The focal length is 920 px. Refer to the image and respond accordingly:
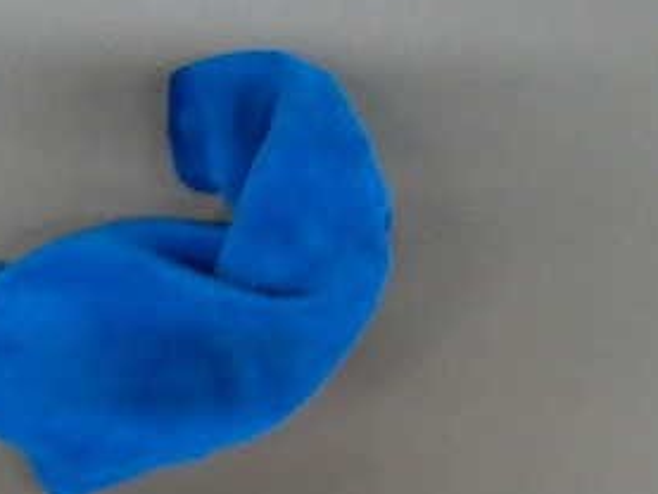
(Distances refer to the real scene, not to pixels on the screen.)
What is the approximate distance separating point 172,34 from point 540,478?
251 millimetres

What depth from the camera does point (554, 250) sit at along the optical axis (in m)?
0.394

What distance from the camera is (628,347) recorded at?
410 millimetres

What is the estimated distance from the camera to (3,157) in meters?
0.355

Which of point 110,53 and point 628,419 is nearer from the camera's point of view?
point 110,53

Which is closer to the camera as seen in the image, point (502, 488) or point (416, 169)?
point (416, 169)

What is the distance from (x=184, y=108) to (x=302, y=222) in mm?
62

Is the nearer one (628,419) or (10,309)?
(10,309)

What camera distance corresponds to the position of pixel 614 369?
412 millimetres

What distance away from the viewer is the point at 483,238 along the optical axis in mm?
389

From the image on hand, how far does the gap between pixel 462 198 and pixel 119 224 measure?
0.452 feet

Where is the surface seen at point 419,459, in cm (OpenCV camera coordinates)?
(3.9, 9.5, 41.3)

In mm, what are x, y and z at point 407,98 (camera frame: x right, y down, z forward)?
(29, -57, 371)

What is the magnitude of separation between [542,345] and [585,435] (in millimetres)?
49

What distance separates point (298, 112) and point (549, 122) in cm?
10.3

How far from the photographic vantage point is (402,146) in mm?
375

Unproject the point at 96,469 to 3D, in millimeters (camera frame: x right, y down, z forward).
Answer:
(-93, 89, 354)

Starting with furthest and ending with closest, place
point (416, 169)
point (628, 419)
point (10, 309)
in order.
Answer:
point (628, 419) → point (416, 169) → point (10, 309)

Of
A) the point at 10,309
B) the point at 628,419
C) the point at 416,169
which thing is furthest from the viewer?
the point at 628,419

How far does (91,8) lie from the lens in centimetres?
34.4

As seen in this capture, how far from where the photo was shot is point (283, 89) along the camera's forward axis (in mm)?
344

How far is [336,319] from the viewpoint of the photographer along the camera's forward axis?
0.347 m

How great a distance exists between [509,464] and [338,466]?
0.251ft
